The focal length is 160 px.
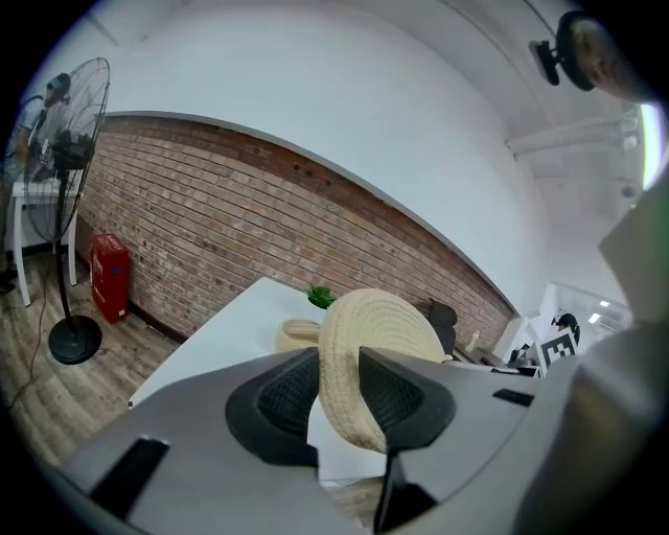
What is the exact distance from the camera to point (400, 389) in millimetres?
61

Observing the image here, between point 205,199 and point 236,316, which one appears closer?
point 236,316

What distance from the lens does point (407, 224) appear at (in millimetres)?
944

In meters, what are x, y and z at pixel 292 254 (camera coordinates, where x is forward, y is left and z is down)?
(0.857, 0.246, -0.086)

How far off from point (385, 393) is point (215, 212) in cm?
103.1

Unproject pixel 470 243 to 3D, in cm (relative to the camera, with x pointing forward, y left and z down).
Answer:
(92.4, -96.1, -18.6)

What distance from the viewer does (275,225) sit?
808mm

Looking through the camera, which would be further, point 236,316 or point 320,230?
point 320,230

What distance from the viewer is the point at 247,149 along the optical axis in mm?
683

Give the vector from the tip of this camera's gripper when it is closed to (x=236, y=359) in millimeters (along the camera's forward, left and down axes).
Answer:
(189, 237, 154)

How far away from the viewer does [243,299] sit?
21.50 inches

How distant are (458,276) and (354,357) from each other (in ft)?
4.69

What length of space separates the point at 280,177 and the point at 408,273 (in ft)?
3.23

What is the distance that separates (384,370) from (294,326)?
1.344 feet

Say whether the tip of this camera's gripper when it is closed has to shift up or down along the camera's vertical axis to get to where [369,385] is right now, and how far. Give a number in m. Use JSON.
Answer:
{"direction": "down", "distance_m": 0.020}

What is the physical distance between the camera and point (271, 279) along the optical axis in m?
0.86

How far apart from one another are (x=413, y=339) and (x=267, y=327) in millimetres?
453

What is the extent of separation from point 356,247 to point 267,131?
0.78 m

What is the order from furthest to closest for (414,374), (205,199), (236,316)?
(205,199), (236,316), (414,374)

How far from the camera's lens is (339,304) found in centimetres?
12.5

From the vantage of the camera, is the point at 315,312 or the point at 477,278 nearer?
the point at 315,312

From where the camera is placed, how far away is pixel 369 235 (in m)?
0.92

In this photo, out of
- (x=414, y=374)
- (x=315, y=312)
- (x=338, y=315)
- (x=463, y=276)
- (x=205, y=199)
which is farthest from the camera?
(x=463, y=276)

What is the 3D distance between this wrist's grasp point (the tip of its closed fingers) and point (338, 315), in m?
0.02

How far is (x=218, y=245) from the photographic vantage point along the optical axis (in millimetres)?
766

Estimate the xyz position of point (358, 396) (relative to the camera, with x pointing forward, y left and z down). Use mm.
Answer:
(95, -16, 91)

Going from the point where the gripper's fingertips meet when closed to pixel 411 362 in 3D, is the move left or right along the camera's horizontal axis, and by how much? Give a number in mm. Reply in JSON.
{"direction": "right", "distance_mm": 33}
